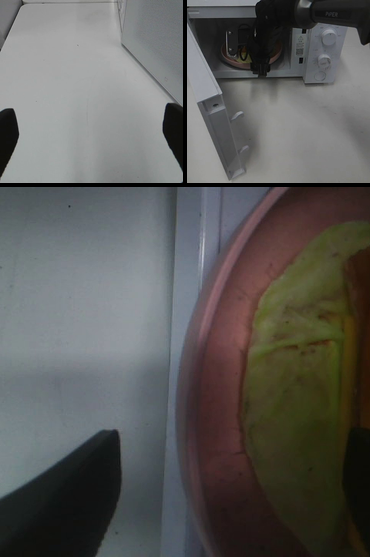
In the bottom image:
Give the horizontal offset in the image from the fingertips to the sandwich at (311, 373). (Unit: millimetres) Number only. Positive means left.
-34
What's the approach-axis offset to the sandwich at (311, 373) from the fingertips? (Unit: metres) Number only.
0.048
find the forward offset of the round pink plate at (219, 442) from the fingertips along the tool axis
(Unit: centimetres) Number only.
2.9
